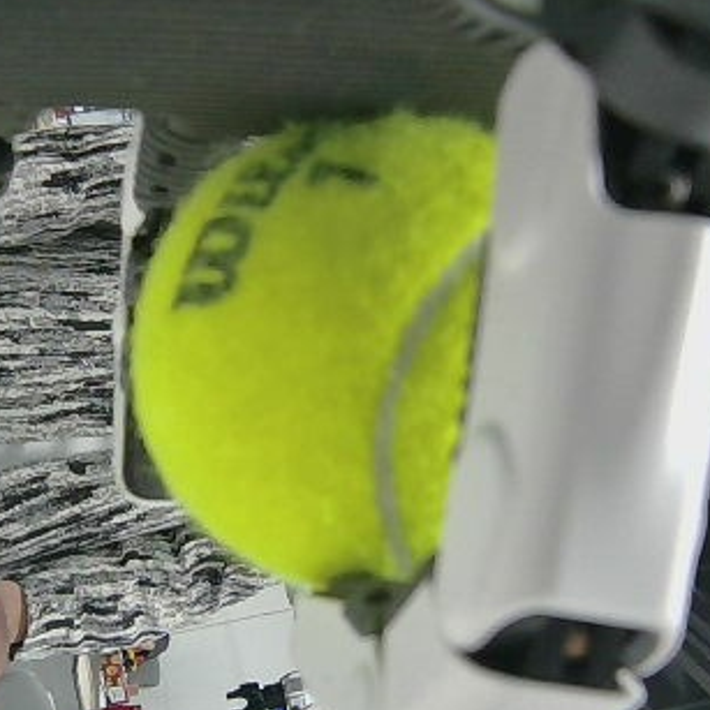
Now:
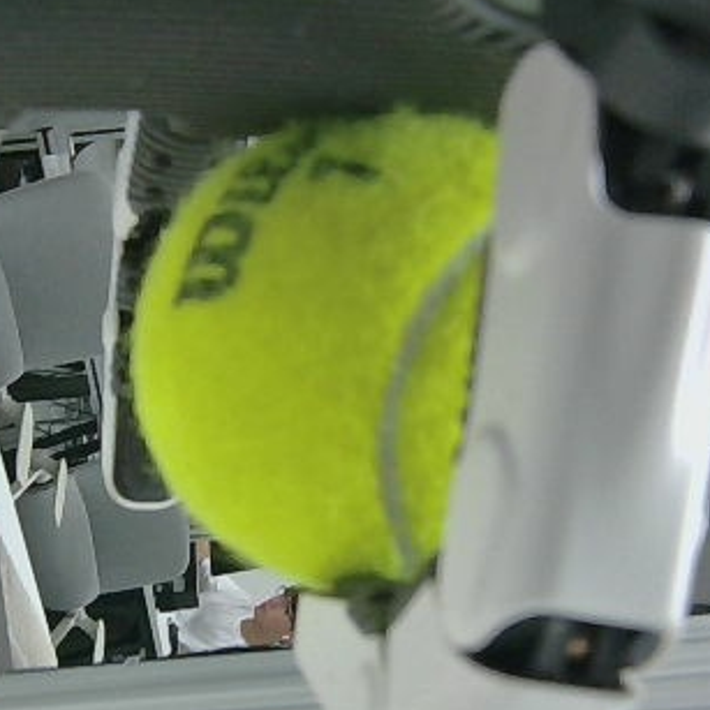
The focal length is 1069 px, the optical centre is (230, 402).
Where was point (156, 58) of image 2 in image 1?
on the gripper
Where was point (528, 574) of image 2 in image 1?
moved
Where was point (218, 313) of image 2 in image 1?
moved
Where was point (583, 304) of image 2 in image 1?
moved
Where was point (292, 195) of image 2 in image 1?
moved
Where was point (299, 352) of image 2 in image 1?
moved
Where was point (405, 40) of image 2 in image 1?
on the gripper
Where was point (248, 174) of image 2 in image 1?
moved
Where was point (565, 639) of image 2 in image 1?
on the gripper
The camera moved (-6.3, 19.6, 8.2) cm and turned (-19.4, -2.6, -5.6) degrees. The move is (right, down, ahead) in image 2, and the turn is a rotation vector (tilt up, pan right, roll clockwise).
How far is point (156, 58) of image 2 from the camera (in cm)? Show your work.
Same point in image 1: it moves with the camera, so can't triangulate
Estimated depth ≈ 9.6 cm
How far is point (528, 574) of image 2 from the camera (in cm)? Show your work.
Same point in image 1: it moved, so can't triangulate
Estimated depth ≈ 7.9 cm
